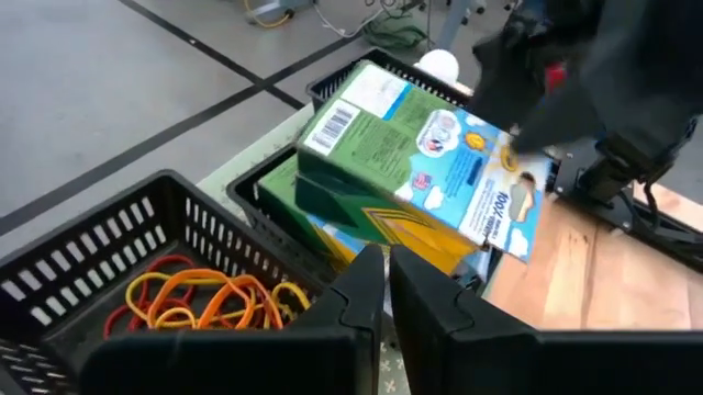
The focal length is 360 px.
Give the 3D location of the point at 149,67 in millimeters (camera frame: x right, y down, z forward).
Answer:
(-1105, -721, 1905)

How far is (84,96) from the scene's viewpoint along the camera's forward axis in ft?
5.525

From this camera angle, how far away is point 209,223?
0.210 meters

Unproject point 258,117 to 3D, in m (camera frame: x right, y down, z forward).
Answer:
(-0.487, -0.422, 1.806)

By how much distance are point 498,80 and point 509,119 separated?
25 millimetres

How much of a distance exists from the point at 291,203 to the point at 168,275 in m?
0.088

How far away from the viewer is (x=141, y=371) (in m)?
0.035

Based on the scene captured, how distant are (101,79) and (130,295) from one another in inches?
81.25

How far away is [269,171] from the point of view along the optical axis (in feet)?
0.762

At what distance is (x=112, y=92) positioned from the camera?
68.15 inches

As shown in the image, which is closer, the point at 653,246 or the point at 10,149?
the point at 653,246

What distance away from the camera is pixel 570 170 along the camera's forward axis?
0.592 meters

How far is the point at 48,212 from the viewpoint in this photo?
4.193 feet

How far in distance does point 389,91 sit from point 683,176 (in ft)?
9.643

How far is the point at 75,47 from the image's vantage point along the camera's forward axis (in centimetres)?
189.2

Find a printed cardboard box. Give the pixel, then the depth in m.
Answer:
[412, 175], 0.168 m

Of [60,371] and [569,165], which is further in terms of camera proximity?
[569,165]

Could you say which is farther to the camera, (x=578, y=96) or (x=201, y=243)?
(x=201, y=243)
